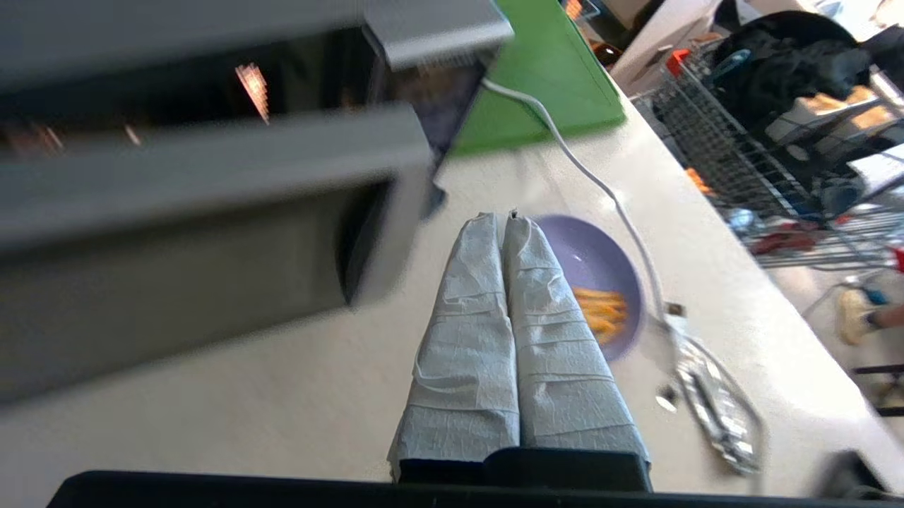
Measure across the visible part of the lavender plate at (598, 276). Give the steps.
True span ≈ 7.3 cm
Endpoints: (580, 286), (629, 261)
Apparent span = √((629 - 580)² + (286 - 261)²) = 55 px
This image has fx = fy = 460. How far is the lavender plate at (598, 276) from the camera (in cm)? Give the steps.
Distance = focal length × true span / apparent span = 460 × 7.3 / 55 = 61.1 cm
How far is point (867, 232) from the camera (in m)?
1.03
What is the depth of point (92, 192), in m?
0.18
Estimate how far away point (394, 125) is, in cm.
23.8
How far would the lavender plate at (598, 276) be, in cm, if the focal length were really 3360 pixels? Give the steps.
Distance = focal length × true span / apparent span = 3360 × 7.3 / 55 = 446.0 cm
